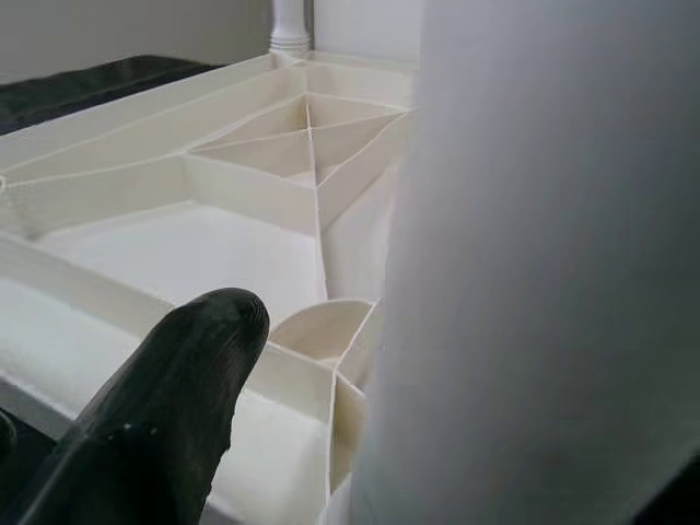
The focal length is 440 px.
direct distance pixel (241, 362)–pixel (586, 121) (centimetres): 7
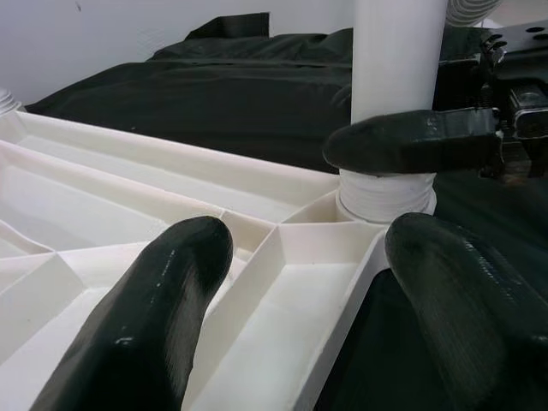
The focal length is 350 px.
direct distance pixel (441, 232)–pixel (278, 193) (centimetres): 19
